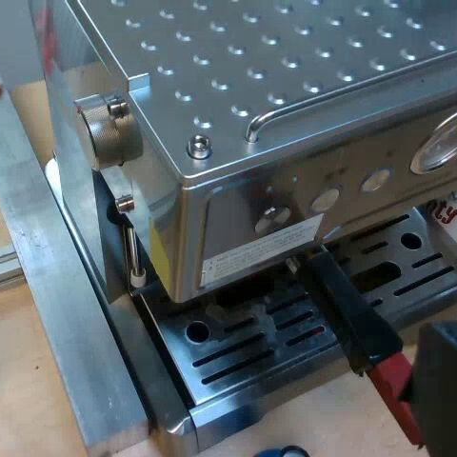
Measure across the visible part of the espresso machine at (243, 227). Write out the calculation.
Physical span: about 35.1 cm
Endpoints: (69, 227), (440, 227)
Apparent span = 440 - 69 = 371 px
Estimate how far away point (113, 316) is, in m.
0.494
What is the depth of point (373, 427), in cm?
49.8
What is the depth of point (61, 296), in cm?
50.4
